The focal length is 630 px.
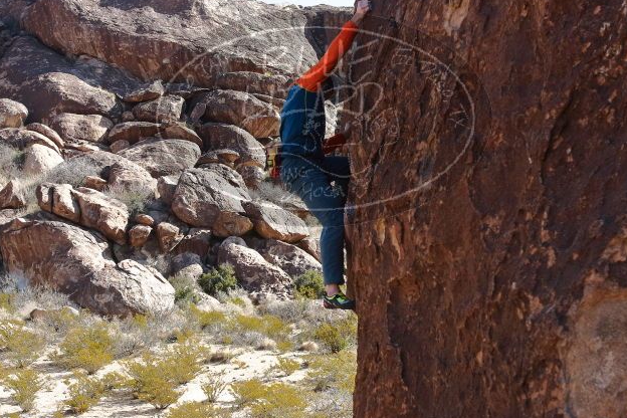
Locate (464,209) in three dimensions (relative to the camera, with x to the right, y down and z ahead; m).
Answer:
(0.50, 0.00, 2.05)

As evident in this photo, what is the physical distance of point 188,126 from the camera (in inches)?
797

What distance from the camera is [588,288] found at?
1.52 metres

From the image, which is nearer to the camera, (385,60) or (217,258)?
(385,60)

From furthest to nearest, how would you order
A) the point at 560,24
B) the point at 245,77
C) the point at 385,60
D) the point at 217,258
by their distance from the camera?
the point at 245,77
the point at 217,258
the point at 385,60
the point at 560,24

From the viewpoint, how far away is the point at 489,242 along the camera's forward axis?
190 cm

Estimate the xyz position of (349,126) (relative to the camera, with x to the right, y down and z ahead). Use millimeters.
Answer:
(169, -392, 2975)

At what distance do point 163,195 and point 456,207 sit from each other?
14.5 metres

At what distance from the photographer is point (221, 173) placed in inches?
692

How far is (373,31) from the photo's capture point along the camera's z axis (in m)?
2.85

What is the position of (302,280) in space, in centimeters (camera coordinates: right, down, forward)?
(-24, 167, 1447)

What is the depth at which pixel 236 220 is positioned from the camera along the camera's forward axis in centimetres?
1540

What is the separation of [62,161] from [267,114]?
6810 millimetres

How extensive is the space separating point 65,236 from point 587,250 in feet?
40.3

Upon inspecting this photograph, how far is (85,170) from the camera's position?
16305mm

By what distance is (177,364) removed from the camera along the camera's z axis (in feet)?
24.4

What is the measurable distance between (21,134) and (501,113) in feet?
60.6

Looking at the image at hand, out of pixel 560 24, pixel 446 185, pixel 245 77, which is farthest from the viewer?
pixel 245 77

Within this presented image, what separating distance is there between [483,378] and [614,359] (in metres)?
0.47

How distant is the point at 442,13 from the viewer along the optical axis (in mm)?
2389

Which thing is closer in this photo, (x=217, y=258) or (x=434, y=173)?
(x=434, y=173)

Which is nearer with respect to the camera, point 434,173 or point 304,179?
point 434,173

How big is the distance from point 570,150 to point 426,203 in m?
0.65
